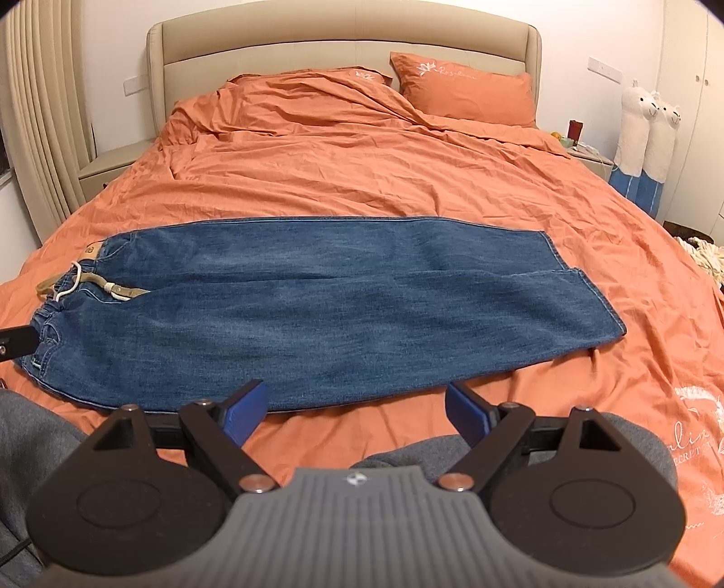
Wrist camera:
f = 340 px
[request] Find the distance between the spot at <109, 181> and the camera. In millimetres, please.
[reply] 1171 mm
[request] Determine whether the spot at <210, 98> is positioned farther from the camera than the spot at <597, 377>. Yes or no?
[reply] Yes
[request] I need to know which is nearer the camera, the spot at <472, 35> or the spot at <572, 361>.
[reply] The spot at <572, 361>
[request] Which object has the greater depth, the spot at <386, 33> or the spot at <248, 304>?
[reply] The spot at <386, 33>
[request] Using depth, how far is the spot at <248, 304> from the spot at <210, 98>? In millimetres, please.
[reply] 1166 mm
